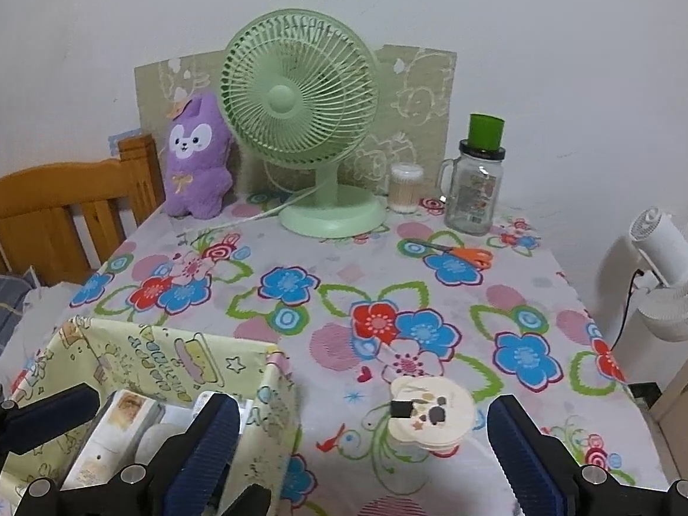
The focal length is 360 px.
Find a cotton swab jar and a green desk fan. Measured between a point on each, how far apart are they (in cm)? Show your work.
Cotton swab jar: pixel (405, 188), depth ≈ 57.3 cm
Green desk fan: pixel (307, 123), depth ≈ 38.2 cm
Offset in the image plane ≈ 13.7 cm
Depth offset = 57.3 - 38.2 = 19.1 cm
Total distance = √(offset in the image plane² + depth offset²) = √(13.7² + 19.1²) = 23.5 cm
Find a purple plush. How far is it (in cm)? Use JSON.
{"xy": [198, 164], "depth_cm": 52.1}
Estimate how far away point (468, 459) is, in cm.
26.2
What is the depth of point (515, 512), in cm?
22.3
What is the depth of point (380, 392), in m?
0.314
